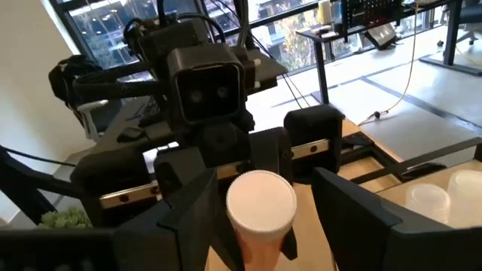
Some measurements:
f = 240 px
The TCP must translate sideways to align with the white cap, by 0.2 inches left.
